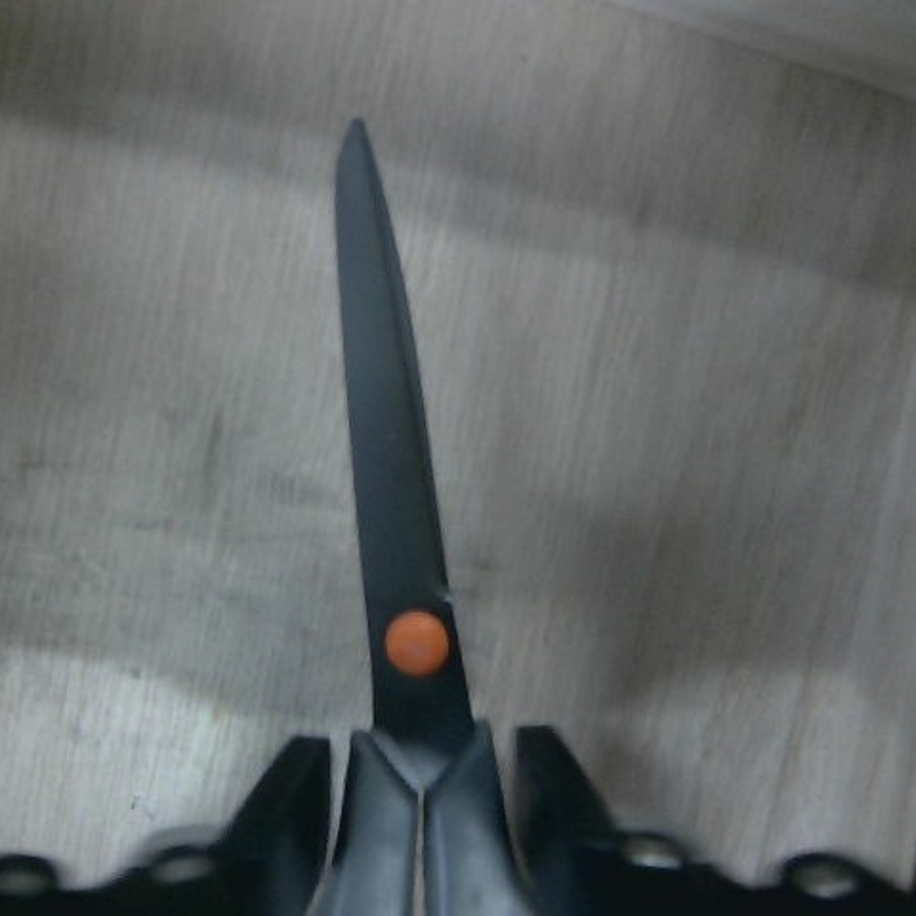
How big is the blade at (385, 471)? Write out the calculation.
Physical size ≈ 10.3 cm
Edge pixels: (339, 160), (429, 760)
Size in the image = sqrt((429 - 339)^2 + (760 - 160)^2) = 607 px
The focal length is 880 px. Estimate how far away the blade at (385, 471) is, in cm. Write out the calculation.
Depth = focal length * physical size / size in the image = 880 * 10.3 / 607 = 14.9 cm
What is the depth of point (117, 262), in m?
0.16
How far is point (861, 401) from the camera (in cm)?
19.1
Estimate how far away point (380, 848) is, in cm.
13.4
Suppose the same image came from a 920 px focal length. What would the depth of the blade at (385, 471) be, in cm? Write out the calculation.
Depth = focal length * physical size / size in the image = 920 * 10.3 / 607 = 15.6 cm
